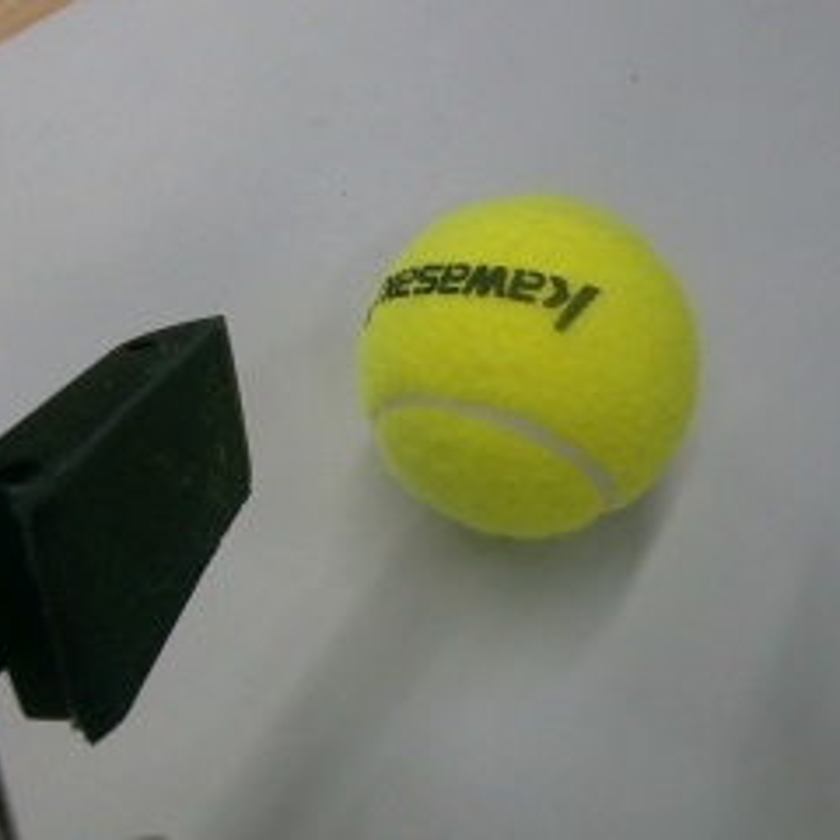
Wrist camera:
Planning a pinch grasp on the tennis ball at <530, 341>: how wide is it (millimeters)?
60 mm

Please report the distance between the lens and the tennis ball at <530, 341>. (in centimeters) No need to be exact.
12 cm

